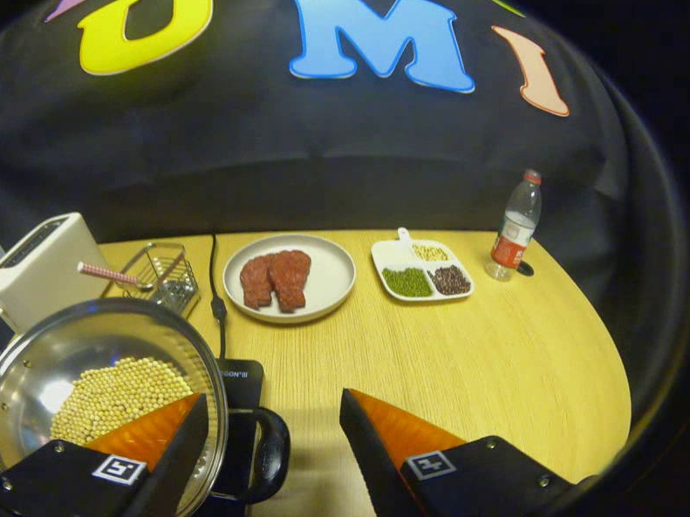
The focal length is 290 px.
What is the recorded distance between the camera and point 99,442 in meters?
0.053

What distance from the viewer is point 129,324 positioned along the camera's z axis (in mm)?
204

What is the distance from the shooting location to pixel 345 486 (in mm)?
185

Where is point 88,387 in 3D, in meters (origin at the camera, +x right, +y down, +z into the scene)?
(-0.246, 0.145, 0.160)

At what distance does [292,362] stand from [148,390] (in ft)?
0.573

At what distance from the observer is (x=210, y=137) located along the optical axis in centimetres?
40.7

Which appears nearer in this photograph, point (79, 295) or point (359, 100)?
point (79, 295)

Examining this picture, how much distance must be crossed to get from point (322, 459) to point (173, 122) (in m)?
0.597

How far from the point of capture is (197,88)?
0.346 metres

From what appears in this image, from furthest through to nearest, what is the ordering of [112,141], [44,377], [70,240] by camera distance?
[112,141]
[70,240]
[44,377]

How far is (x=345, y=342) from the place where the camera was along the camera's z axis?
348 mm

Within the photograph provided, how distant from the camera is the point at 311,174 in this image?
1.619 ft

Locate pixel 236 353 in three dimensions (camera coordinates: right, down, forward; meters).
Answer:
(-0.131, 0.136, 0.312)

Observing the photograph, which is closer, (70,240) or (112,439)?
(112,439)

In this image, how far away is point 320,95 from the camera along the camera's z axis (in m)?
0.401

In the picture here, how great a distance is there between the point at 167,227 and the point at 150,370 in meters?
0.413

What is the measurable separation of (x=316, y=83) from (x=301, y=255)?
0.340 metres

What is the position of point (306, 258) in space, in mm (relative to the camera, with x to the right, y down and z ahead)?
(-63, 0, 462)

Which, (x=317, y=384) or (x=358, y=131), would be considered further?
(x=358, y=131)

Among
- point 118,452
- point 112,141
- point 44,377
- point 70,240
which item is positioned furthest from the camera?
point 112,141

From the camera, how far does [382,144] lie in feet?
1.553

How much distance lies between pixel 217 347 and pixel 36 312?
0.849 ft

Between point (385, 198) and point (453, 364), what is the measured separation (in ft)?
1.197
